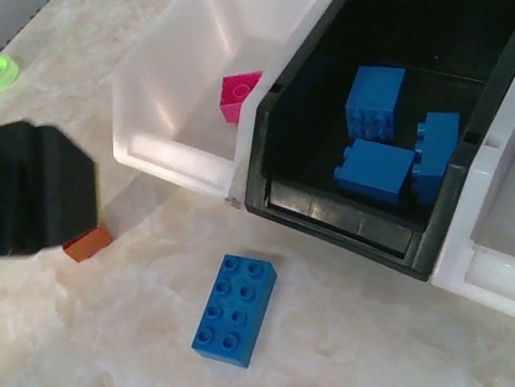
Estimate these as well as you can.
1. In the camera image, the square blue brick near (373, 171) is present on which side of the short blue brick near (232, 321): right or left?
Right.
2. If your gaze crosses the photo side to side and lands on the short blue brick near (232, 321) earlier than the square blue brick near (373, 171), which edge is it heading toward, right or left?
Right.
